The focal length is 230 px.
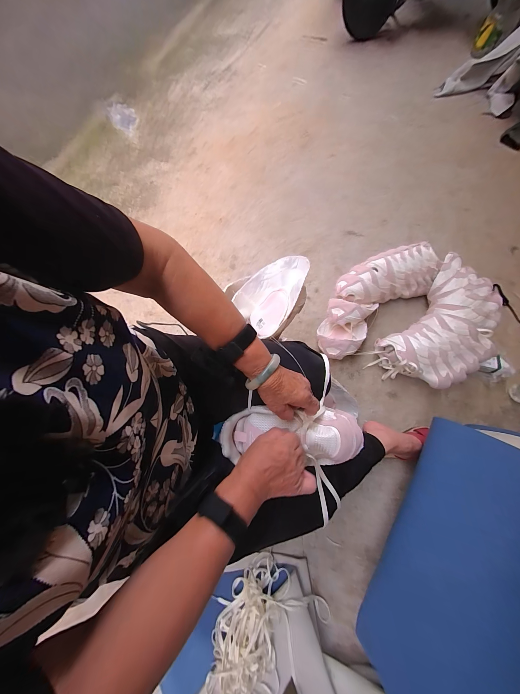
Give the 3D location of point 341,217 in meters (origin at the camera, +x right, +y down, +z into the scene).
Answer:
(0.360, -0.567, 1.003)

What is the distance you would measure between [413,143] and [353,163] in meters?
0.320

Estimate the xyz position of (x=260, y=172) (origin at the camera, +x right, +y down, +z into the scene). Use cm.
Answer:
(0.4, -86.5, 113.4)

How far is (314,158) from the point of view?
1158mm

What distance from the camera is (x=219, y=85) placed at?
1405mm

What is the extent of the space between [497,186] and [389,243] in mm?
665

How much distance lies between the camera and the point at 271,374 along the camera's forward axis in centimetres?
31.8

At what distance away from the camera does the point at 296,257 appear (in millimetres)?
479

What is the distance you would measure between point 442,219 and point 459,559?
119.4 centimetres

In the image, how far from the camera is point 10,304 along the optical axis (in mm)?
141

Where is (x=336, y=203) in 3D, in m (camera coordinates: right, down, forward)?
(0.351, -0.659, 1.049)

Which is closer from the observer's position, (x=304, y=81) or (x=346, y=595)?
(x=346, y=595)

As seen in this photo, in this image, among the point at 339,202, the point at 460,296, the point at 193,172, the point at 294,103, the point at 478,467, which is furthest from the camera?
the point at 294,103

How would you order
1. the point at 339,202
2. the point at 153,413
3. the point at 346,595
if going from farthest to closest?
the point at 339,202
the point at 346,595
the point at 153,413

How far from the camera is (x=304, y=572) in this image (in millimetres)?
626

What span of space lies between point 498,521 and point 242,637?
65.7cm

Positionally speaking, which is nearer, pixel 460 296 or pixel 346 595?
pixel 346 595

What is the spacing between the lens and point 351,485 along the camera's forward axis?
49.5 centimetres

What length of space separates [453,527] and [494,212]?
4.203 ft

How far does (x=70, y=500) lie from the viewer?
6.69 inches

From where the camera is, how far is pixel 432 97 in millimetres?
1310

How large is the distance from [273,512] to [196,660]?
1.713 feet

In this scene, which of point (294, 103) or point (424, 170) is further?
point (294, 103)
